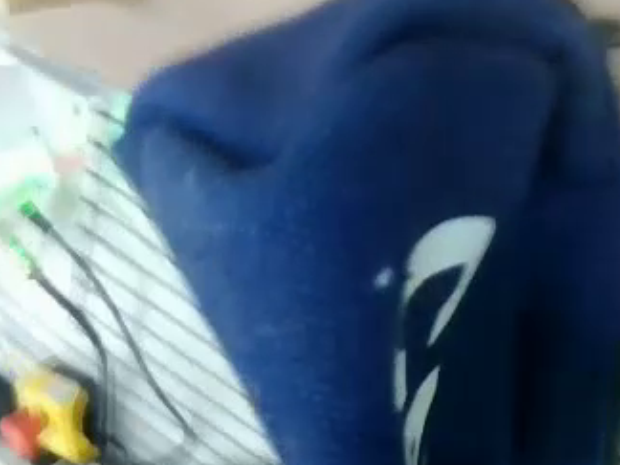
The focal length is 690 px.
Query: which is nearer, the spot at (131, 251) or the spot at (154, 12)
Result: The spot at (154, 12).
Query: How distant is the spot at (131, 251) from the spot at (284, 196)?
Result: 549mm.
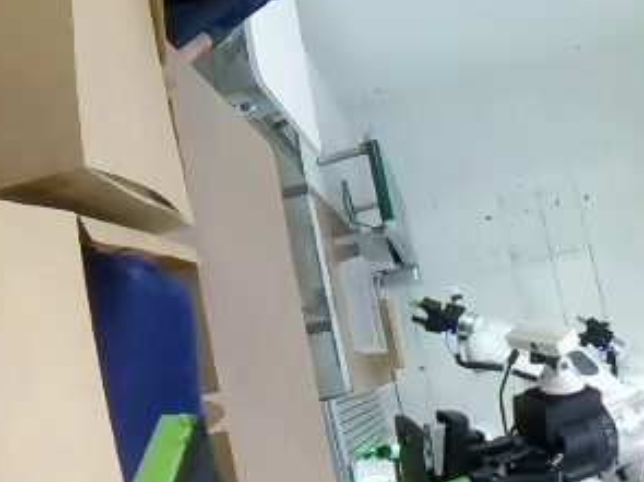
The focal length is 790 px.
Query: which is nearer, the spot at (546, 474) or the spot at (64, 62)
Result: The spot at (64, 62).
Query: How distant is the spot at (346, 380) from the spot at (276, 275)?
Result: 1011mm.
